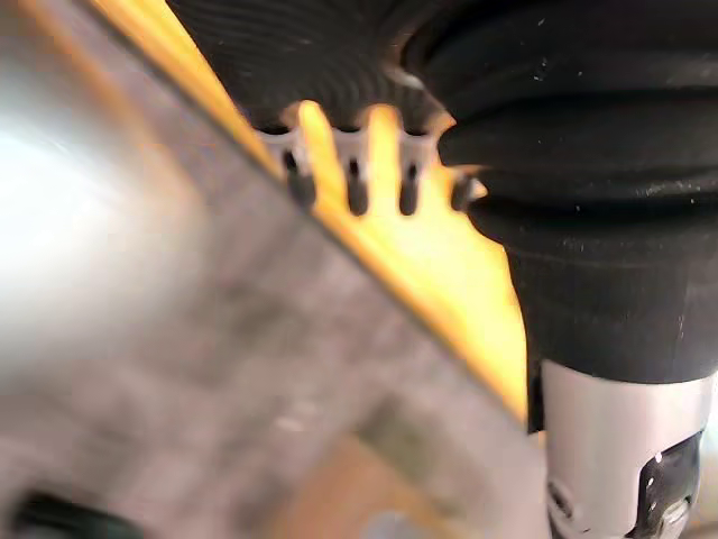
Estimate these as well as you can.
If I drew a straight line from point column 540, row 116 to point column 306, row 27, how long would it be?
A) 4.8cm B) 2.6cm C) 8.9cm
A)
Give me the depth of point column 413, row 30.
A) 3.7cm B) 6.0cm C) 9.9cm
B)
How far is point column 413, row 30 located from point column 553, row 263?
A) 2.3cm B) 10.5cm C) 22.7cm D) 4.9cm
D)
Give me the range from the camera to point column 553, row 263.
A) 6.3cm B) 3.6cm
A)
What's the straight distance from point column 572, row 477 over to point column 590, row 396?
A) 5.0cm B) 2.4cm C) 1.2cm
B)
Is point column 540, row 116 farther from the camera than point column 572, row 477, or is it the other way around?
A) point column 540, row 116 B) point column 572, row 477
B)
